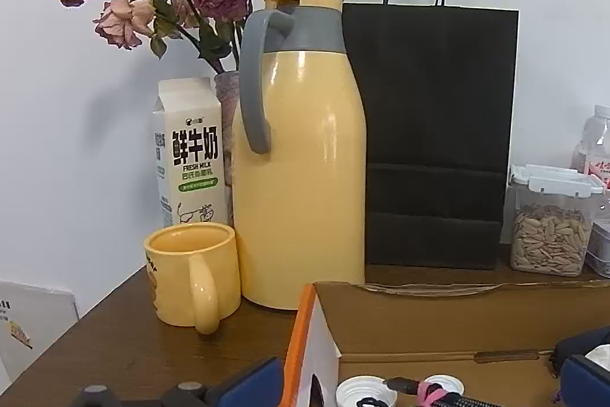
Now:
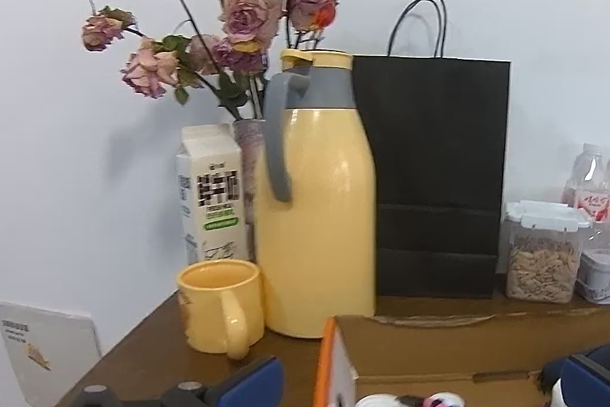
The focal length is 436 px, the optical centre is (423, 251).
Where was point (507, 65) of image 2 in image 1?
[514, 14]
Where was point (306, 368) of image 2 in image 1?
[281, 344]
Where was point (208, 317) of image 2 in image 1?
[175, 286]
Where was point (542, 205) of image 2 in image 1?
[549, 169]
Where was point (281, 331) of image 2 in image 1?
[259, 302]
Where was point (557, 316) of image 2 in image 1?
[572, 287]
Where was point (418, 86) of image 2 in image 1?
[416, 35]
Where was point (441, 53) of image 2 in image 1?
[442, 2]
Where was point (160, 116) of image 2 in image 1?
[139, 75]
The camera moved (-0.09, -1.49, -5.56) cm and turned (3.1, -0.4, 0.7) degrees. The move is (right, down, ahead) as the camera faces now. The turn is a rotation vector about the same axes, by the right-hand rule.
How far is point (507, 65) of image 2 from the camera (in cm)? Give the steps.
Match in image 1: (514, 14)
Lens distortion: too large to triangulate
Estimated depth ≈ 51.7 cm
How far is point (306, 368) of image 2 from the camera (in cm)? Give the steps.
Match in image 1: (281, 344)
Lens distortion: too large to triangulate
Estimated depth ≈ 41.2 cm
